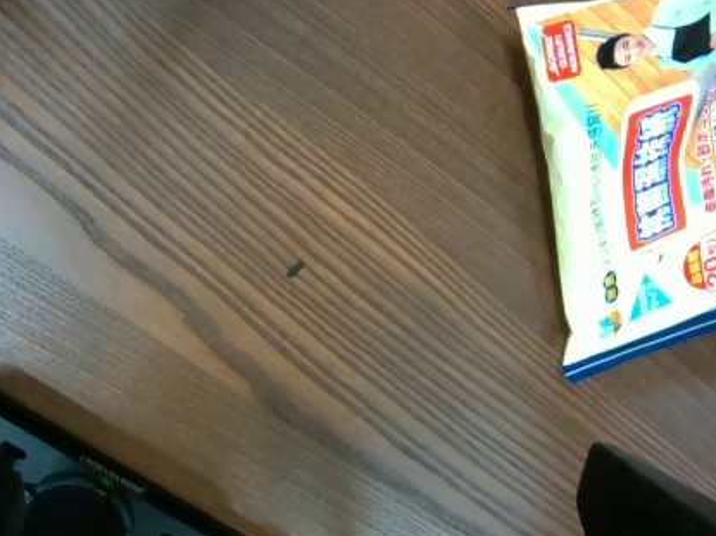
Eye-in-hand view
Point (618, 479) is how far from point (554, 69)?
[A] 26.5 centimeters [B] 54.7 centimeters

[A]

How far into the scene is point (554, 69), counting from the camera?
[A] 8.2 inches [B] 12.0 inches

[B]

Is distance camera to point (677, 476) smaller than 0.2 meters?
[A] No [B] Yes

[A]

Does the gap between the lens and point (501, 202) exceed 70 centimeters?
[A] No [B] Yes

[A]

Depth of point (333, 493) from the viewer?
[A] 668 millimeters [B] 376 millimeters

[B]

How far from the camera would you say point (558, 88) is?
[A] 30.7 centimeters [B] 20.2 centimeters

[A]

